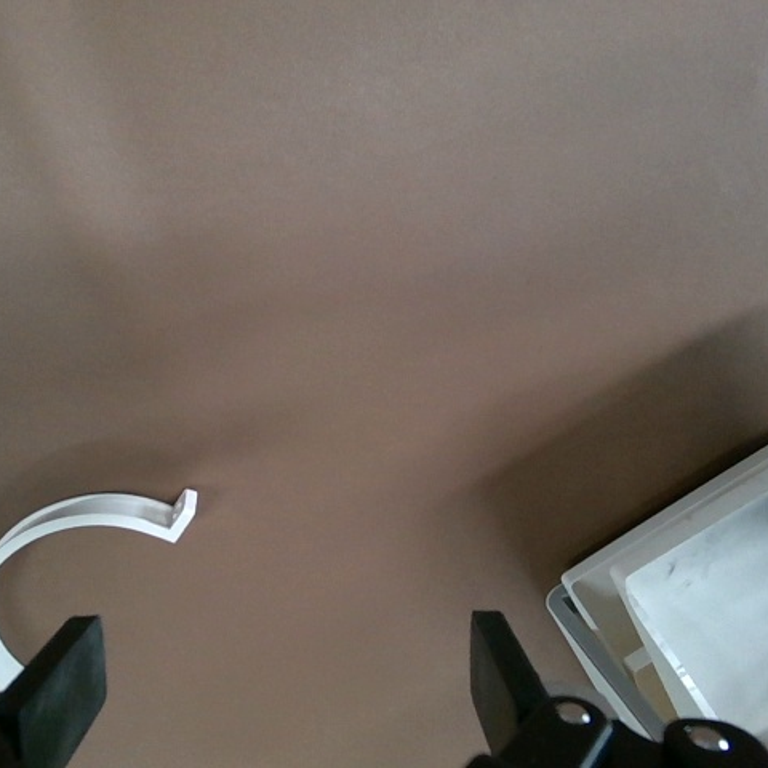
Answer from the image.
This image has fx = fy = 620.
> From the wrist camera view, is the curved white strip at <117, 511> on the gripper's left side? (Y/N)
Y
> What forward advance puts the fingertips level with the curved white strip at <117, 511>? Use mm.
about 214 mm
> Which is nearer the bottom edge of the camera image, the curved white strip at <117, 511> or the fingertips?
the fingertips
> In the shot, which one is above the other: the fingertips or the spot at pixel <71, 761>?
the fingertips
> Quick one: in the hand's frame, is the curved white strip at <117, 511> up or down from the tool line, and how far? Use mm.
31 mm down
